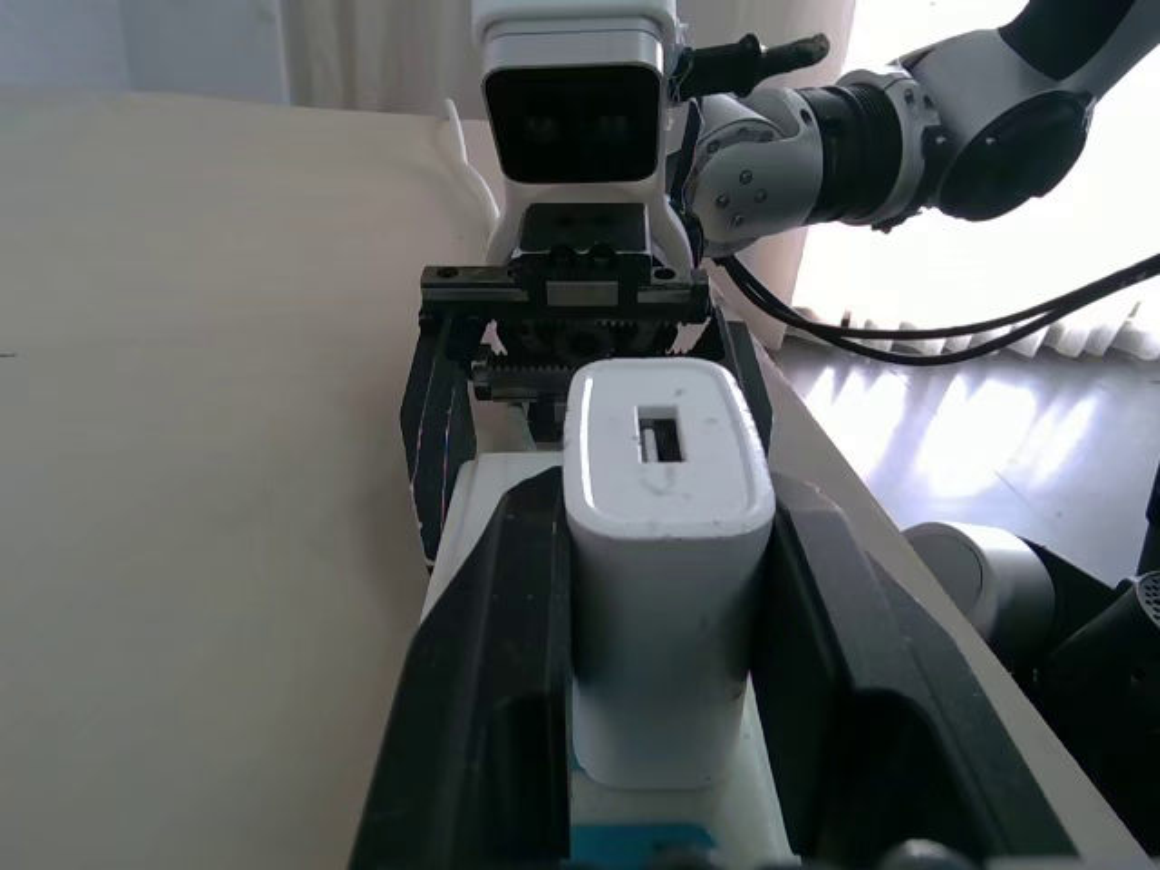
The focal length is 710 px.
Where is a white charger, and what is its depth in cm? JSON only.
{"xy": [666, 544], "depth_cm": 7.2}
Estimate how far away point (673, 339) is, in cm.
19.9
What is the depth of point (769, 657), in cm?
7.6
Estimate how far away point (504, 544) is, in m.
0.075
